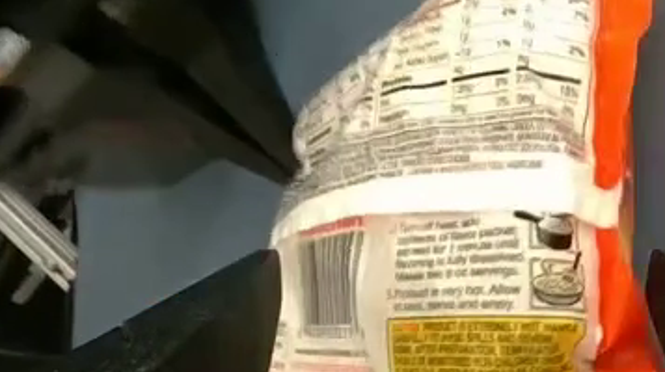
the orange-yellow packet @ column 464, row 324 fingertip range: 1.2 centimetres.
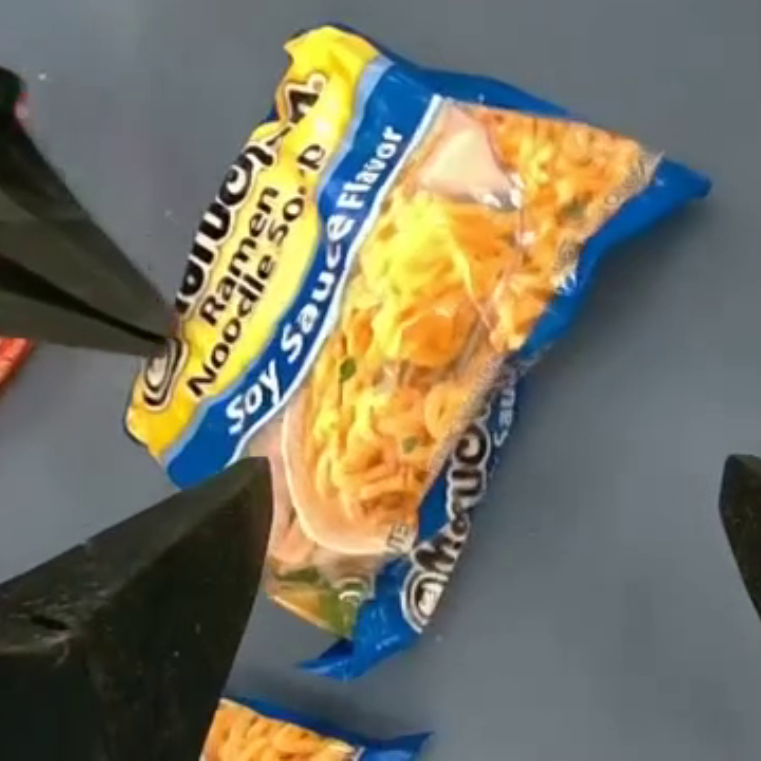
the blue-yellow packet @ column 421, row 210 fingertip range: 6.5 centimetres.
